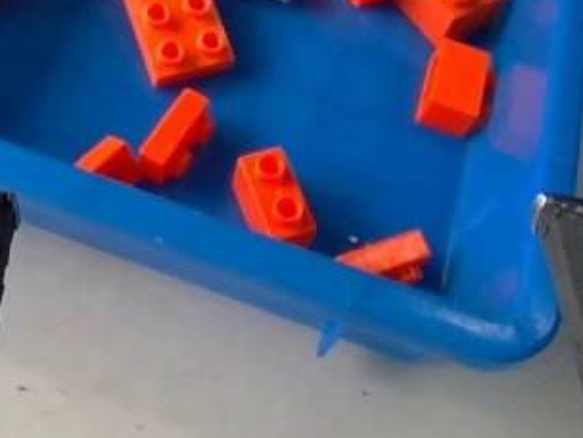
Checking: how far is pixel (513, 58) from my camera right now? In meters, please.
0.265 m
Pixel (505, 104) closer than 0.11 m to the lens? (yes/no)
no
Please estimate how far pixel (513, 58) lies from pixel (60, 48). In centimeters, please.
15.7 cm
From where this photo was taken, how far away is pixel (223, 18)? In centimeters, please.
27.5 cm
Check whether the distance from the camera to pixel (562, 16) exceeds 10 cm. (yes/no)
yes
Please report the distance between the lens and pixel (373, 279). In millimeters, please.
187 mm
